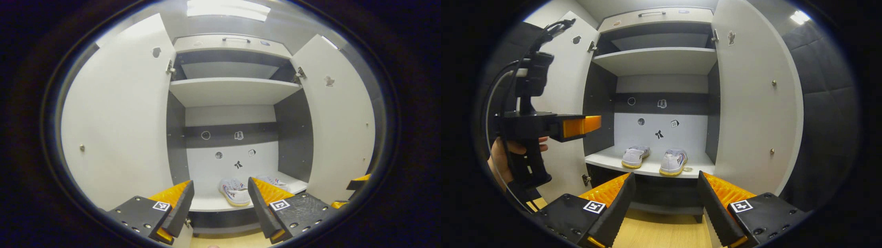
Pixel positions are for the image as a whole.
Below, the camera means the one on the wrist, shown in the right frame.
| camera depth of the tall white-and-grey shoe cabinet near (x=657, y=61) | 18 in |
| the spot at pixel (x=650, y=127)-the spot at pixel (x=580, y=56) closer to camera | the spot at pixel (x=580, y=56) |
| point-to-point distance the tall white-and-grey shoe cabinet near (x=657, y=61)–the spot at pixel (x=694, y=87) | 9 in |
